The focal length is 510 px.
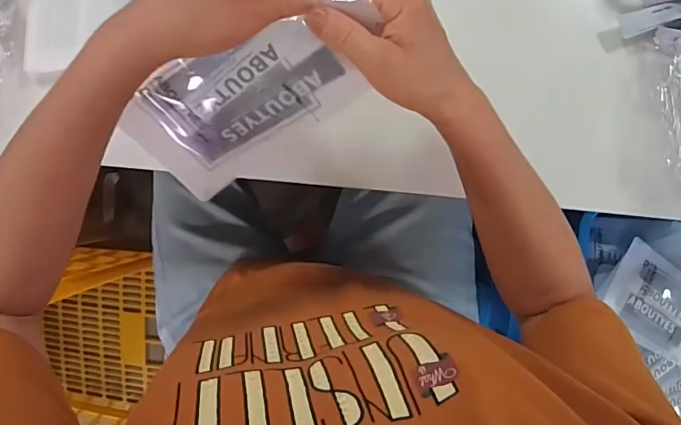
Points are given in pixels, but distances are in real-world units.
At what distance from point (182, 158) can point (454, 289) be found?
0.36 metres

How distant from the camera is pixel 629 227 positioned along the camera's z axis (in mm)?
624

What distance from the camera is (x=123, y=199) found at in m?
1.11

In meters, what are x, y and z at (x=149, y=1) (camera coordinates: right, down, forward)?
(-0.099, -0.110, 0.238)

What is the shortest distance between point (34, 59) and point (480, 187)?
431mm

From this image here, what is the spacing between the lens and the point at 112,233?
1.12 m

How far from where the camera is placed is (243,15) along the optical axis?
253 mm

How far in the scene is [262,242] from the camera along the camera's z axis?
63.7 centimetres

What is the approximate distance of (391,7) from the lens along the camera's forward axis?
286 millimetres

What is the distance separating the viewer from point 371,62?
29.3cm

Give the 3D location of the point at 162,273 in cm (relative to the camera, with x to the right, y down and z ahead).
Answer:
(-22.7, 8.0, 62.5)

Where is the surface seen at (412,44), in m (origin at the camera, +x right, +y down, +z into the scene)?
(0.044, -0.101, 0.293)

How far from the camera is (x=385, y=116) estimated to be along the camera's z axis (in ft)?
1.42

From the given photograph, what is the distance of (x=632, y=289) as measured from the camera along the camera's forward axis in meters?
0.58
